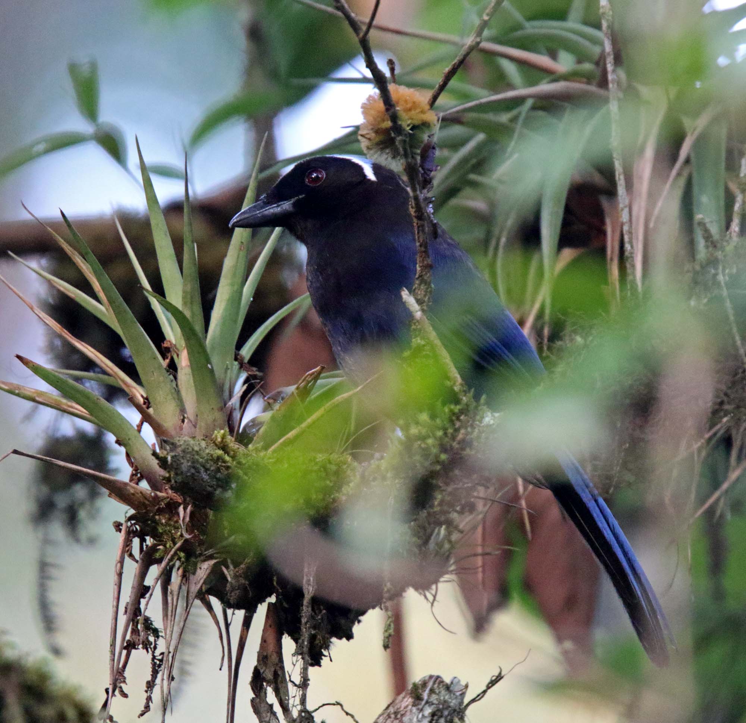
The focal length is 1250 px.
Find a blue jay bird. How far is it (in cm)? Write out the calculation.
Location: (458, 312)
Edge pixels: (294, 167), (670, 641)
Size in pixels = √((670 − 294)² + (641 − 167)²) = 605 px
Actual size ≈ 27.3 cm
Depth = focal length × actual size ÷ size in pixels = 1250 × 27.3 ÷ 605 = 56.4 cm
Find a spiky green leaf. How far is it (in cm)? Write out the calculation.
Location: (138, 345)
Edge pixels: (63, 214), (178, 429)
Size in pixels = √((178 − 63)² + (429 − 214)²) = 244 px
Actual size ≈ 9.6 cm
Depth = focal length × actual size ÷ size in pixels = 1250 × 9.6 ÷ 244 = 49.2 cm
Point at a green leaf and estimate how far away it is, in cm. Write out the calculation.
Location: (232, 290)
Edge pixels: (218, 385), (265, 136)
Size in pixels = √((265 − 218)² + (385 − 136)²) = 253 px
Actual size ≈ 10.6 cm
Depth = focal length × actual size ÷ size in pixels = 1250 × 10.6 ÷ 253 = 52.4 cm
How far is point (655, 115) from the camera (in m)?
0.620
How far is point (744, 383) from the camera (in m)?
0.497
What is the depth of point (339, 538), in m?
0.459
